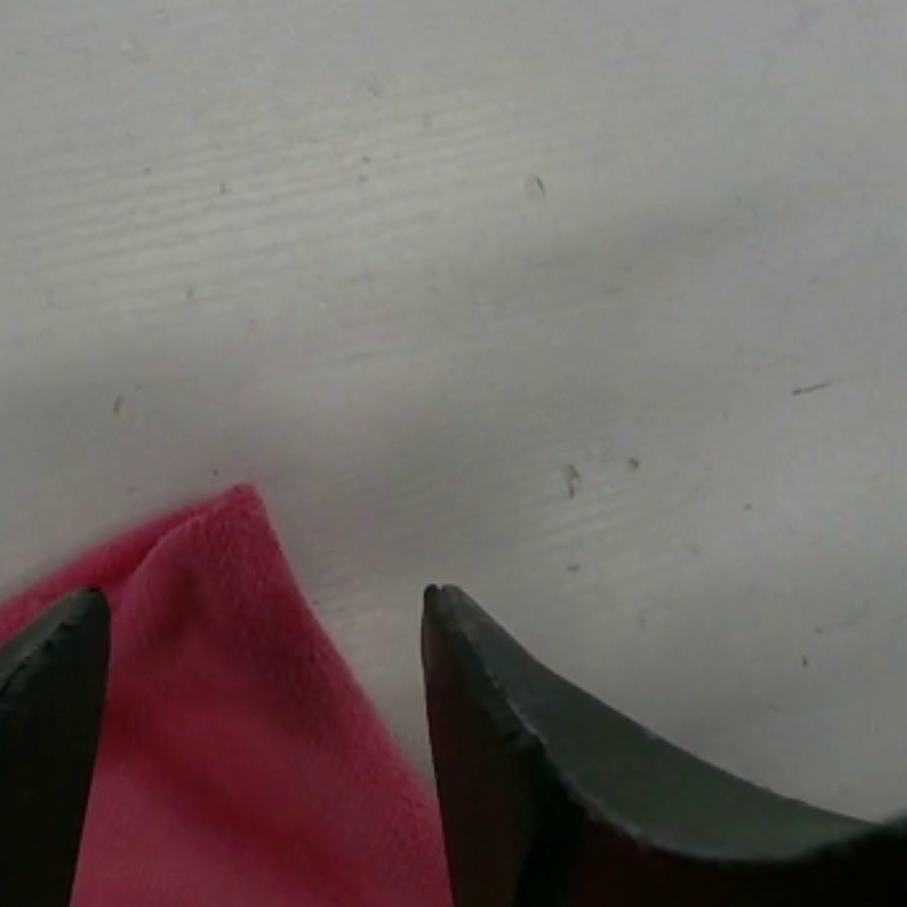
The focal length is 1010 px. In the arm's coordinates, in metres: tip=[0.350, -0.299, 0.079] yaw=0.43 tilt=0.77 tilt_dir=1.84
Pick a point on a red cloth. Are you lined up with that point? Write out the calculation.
Red cloth: pixel (264, 892)
Spot straight below the gripper: (236, 533)
Error right in the picture ≈ 0.006 m
Error up in the picture ≈ -0.075 m
Picture right, in the arm's axes = (cos(yaw), sin(yaw)) = (cos(0.43), sin(0.43)) = (0.909, 0.417)
Picture up, in the arm's axes = (-sin(yaw), cos(yaw)) = (-0.417, 0.909)
Move = error right × picture right + error up × picture up = 0.006 × (0.909, 0.417) + (-0.075) × (-0.417, 0.909) = (0.037, -0.066) m
New position = tip + move = (0.350, -0.299) + (0.037, -0.066) = (0.387, -0.365) m
Length of the move = √(0.037² + (-0.066)²) = 0.076 m
Lined up (within 0.02 m)? 0.076 ≥ 0.02, so no
